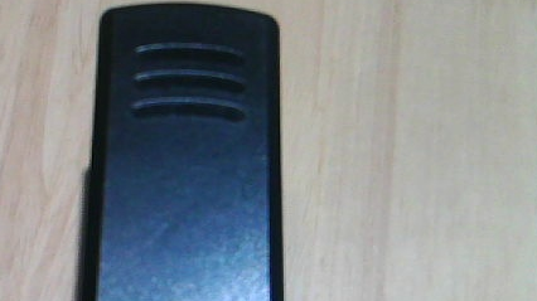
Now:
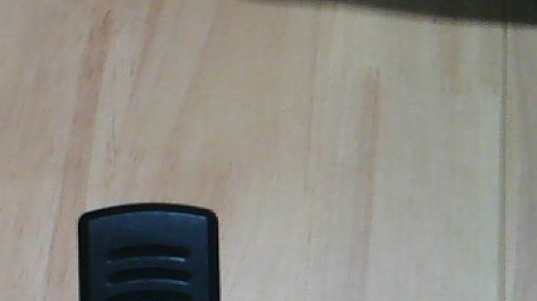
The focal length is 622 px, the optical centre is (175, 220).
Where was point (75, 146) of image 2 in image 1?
[32, 51]
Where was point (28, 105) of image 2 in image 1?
out of view
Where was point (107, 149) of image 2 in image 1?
[73, 55]
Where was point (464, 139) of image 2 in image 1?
[500, 55]
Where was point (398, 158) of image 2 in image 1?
[425, 75]
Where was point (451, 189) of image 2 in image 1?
[487, 112]
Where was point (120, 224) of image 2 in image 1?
moved
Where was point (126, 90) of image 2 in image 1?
out of view
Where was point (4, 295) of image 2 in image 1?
out of view
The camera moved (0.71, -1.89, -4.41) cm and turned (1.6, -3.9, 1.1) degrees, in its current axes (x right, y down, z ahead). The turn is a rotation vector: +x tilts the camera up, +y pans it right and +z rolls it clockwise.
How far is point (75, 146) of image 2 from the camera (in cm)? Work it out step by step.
In image 1: (32, 51)
Lens distortion: small
With the camera's turn undone = (32, 51) rotated by (-1.6, 3.9, -1.1) degrees = (74, 74)
Shift in y = 74 - 146 = -72 px
Pixels from centre = 74 - 220 = -146 px
Depth = (focal length * move down - pixels from centre * move ahead) / shift = (622 * (-1.89) - (-146) * (-4.41)) / (-72) = (-1175.58 - 643.86) / (-72) = -1819.44 / (-72) = 25.3 cm
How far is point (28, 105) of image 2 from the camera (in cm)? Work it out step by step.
In image 1: out of view, so can't triangulate
Estimated depth: about 26.2 cm
